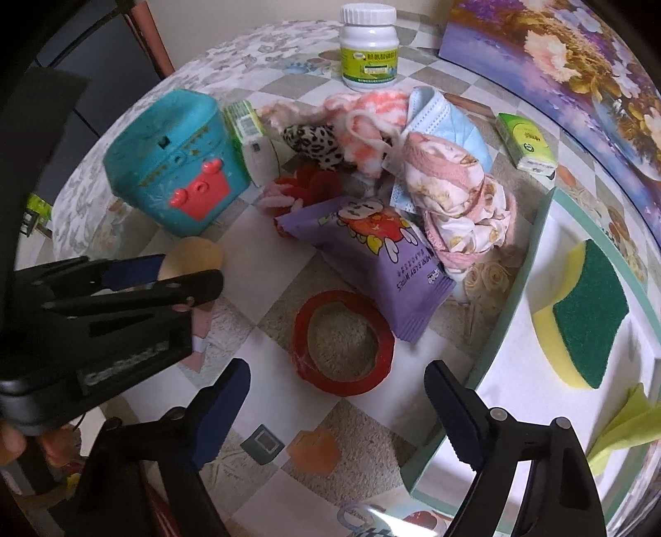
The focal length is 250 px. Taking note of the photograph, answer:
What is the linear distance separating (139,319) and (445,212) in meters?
0.14

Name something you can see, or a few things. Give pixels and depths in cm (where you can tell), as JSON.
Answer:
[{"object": "flowered box", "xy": [557, 53]}, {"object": "purple wipes packet", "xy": [388, 256], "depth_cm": 11.3}, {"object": "yellow-green sponge", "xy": [586, 314]}, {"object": "red tape roll", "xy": [343, 343], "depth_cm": 14.4}, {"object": "green cloth", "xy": [624, 425]}, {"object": "white bottle", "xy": [369, 49]}]

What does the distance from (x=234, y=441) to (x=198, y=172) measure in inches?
6.63

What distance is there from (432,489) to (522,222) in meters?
0.20

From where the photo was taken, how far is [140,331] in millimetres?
61

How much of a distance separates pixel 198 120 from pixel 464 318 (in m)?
0.19

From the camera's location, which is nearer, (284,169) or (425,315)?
(425,315)

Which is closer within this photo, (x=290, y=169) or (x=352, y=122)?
(x=352, y=122)

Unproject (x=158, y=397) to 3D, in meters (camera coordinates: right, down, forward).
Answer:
(-0.129, 0.078, 0.141)

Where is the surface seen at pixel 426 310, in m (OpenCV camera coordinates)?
(0.047, 0.010, 0.124)

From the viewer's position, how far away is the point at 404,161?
0.10 m

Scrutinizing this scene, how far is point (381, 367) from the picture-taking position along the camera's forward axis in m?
0.12

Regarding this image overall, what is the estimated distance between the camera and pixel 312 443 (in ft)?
0.42

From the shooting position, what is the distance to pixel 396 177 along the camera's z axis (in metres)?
0.13

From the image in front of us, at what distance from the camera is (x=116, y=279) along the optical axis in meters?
0.11

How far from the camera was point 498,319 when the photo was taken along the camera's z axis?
0.14 metres

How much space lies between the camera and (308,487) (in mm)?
121

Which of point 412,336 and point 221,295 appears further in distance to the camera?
point 221,295
